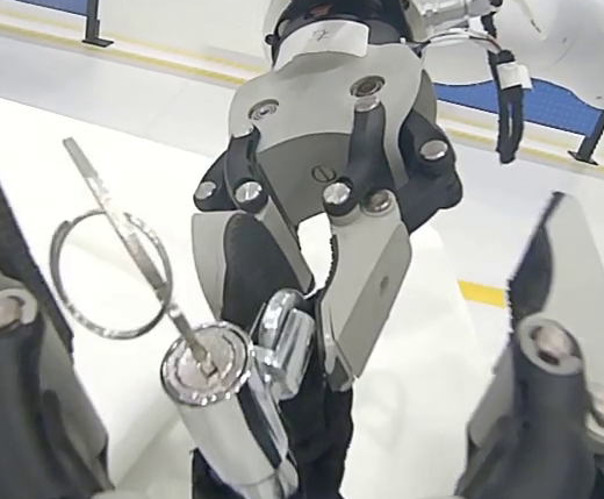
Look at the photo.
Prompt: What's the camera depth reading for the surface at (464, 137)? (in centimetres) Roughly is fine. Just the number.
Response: 313

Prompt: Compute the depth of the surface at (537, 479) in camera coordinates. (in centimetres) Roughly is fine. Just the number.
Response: 7

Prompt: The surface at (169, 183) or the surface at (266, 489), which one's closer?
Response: surface at (266, 489)

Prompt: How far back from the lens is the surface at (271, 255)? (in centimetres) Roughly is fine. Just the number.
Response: 17

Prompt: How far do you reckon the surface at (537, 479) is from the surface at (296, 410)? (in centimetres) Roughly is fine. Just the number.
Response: 7

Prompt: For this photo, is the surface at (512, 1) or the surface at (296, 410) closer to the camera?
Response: surface at (296, 410)

